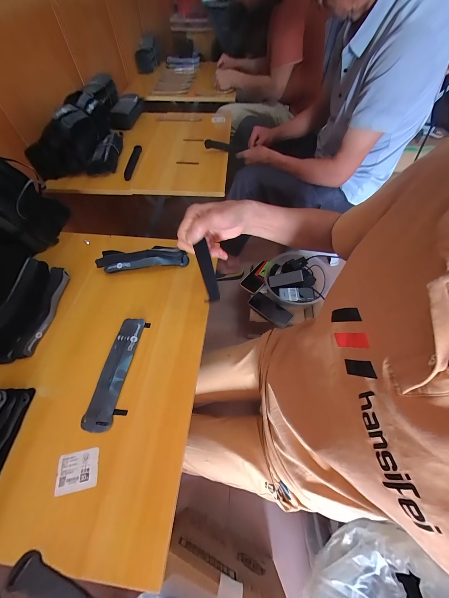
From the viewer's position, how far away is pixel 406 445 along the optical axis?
0.551 feet

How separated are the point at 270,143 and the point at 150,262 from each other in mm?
723

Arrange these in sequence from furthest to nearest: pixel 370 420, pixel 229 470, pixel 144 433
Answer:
pixel 229 470
pixel 144 433
pixel 370 420

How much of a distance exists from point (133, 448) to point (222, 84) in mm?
1487

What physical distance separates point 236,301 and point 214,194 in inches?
19.63

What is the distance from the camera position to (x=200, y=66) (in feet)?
4.096

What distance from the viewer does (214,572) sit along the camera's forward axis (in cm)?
43.7

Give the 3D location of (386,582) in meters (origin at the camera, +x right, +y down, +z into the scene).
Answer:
(0.279, 0.487, 0.382)

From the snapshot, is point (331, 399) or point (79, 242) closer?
point (331, 399)

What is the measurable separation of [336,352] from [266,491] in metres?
0.323

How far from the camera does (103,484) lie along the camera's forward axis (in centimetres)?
32.4

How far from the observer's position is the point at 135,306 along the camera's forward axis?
1.619 feet

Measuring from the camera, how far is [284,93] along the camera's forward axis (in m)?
1.100

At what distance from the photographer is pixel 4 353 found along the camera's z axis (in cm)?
40.8

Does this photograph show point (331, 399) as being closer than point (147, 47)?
Yes

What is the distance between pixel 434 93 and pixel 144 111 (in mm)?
1027

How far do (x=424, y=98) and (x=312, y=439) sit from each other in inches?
34.75

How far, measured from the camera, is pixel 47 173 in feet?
2.470

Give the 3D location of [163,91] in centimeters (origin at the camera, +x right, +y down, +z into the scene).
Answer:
(-31.1, -105.9, 113.4)

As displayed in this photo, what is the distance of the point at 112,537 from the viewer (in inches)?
11.48

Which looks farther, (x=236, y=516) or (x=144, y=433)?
(x=236, y=516)

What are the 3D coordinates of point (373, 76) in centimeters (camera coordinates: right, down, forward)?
(36.4, -54.5, 54.4)

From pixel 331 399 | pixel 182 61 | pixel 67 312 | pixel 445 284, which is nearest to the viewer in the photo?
pixel 445 284
